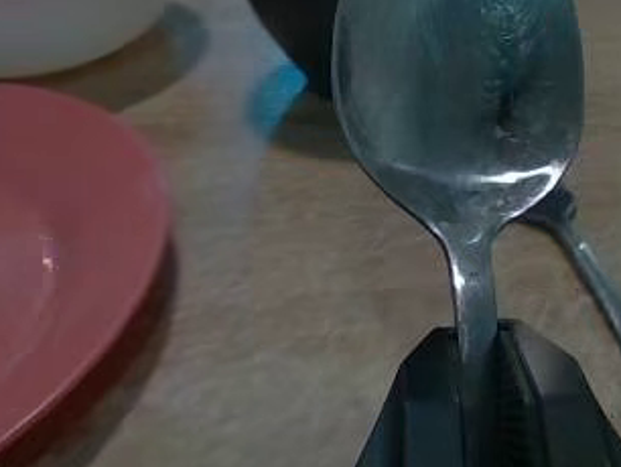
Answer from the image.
Weighing the silver spoon at (461, 53) against the surface at (335, 273) for camera distance, the nearer is the silver spoon at (461, 53).
Measured from the camera, the closer of the surface at (222, 329) and the surface at (481, 293) is the surface at (481, 293).
The difference in camera distance, the surface at (208, 409) minus the surface at (563, 59), is 6.6 cm.
Comparing the surface at (451, 334) with the surface at (400, 112), the object at greater depth is the surface at (400, 112).
A string stretched from the silver spoon at (461, 53) to the surface at (563, 59) would measure 1.6 cm.
From the surface at (481, 293) to the surface at (400, 112) it is 3.6 cm.
Taking depth into account, the surface at (451, 334) and the surface at (335, 273) are 13.1 cm apart.
Between the surface at (208, 409) and the surface at (222, 329), the distance is 2.7 cm.
